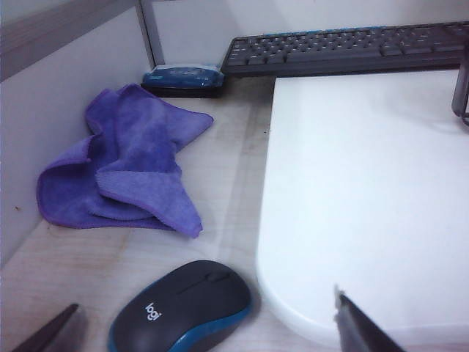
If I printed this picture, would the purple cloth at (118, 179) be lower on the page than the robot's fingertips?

nope

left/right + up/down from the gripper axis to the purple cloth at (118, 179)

left 10.3 cm; down 6.9 cm

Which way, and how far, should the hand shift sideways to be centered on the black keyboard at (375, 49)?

right 17.1 cm

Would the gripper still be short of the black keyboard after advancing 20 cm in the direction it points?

yep

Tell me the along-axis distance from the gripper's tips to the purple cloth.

19.7 cm

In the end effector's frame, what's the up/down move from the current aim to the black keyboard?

up 1.7 cm

